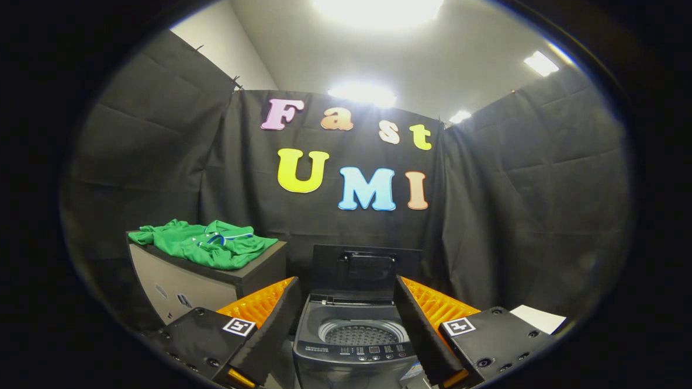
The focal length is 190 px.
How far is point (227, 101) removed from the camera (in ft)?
3.532

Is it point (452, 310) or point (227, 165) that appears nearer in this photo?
point (452, 310)

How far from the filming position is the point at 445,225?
1089 mm

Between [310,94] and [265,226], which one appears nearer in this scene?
[265,226]

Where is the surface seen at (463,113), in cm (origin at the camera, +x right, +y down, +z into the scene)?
(193.6, -161.0, 249.7)

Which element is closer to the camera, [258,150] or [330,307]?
[330,307]

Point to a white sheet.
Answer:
[537, 319]

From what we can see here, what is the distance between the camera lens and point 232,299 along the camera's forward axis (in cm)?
24.2

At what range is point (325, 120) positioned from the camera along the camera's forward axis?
1296 mm

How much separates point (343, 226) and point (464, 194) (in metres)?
0.823

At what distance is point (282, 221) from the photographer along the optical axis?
3.552ft

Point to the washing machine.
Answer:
(352,354)

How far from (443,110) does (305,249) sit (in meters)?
3.143

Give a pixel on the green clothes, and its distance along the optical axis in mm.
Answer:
(207, 244), 297 mm

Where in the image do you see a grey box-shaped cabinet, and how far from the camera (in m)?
[200,281], 0.239 m

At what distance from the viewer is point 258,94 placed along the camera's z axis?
1206 millimetres

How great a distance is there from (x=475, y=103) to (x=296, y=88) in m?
2.876

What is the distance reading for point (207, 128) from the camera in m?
0.936

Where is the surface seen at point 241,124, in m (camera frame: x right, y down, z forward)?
(-0.739, -0.575, 1.125)

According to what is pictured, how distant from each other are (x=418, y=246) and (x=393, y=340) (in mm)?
846

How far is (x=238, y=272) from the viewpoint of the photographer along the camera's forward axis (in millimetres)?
267
